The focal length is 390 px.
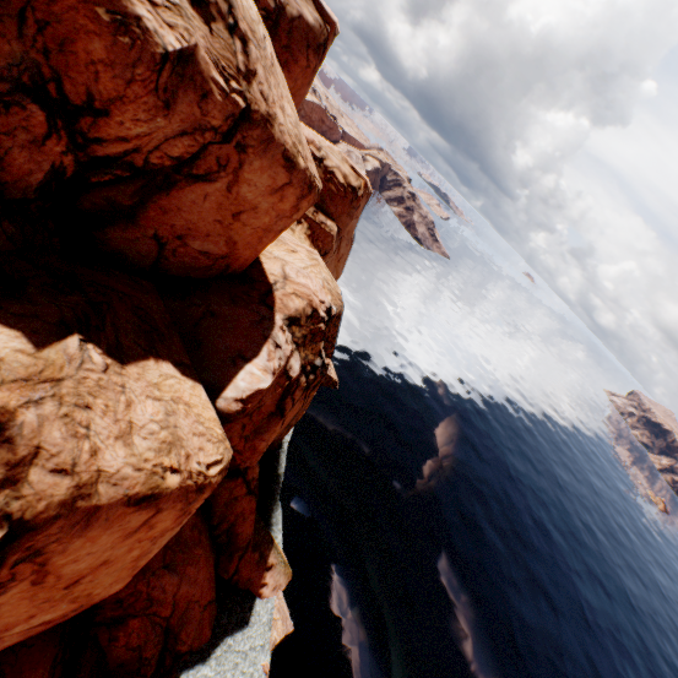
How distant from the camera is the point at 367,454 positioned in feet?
149

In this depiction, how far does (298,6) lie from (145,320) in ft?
65.1

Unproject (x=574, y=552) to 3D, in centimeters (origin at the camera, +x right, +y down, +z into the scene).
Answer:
(3779, 3400, 6431)

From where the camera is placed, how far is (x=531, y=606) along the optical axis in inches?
1887

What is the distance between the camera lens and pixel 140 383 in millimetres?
13947

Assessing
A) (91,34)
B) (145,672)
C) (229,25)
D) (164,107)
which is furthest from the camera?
(145,672)

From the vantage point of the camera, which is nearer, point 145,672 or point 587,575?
point 145,672

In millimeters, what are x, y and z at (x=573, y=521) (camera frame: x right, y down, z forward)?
(41943, 32465, 71486)

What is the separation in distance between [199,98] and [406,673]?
4040cm

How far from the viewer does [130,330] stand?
14.4 metres

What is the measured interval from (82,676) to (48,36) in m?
22.7

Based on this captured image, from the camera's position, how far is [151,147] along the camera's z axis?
1389 centimetres

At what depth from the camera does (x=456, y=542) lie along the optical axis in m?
46.1

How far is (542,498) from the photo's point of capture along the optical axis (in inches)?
2723

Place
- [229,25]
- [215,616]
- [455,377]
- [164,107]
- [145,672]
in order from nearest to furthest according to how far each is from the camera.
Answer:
[164,107] < [229,25] < [145,672] < [215,616] < [455,377]

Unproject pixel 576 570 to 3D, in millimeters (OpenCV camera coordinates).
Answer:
(36090, 34919, 60930)

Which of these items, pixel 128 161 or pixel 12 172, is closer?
pixel 12 172

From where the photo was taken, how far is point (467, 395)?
76483 mm

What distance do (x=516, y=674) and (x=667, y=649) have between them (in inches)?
1815

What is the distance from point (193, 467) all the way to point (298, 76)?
2251cm

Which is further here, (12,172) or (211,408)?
(211,408)

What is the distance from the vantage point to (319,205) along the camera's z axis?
39.4 m

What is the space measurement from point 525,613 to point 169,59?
194 feet
